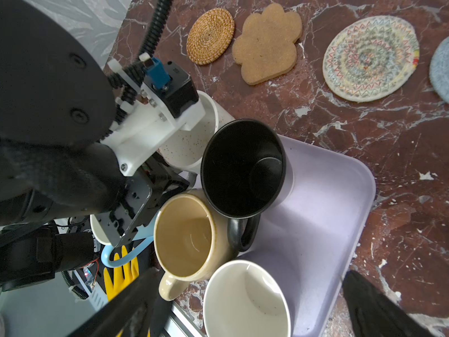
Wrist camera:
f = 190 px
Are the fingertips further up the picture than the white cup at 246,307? Yes.
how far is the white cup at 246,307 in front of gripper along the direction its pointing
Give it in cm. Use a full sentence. In the gripper's forward direction, the gap from the tips to the white cup at 246,307 measures 8 centimeters.
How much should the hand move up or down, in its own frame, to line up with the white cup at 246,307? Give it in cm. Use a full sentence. The up/down offset of the white cup at 246,307 from the tool axis, in the tool frame, is 16 centimeters down.
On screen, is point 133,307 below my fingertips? Yes.
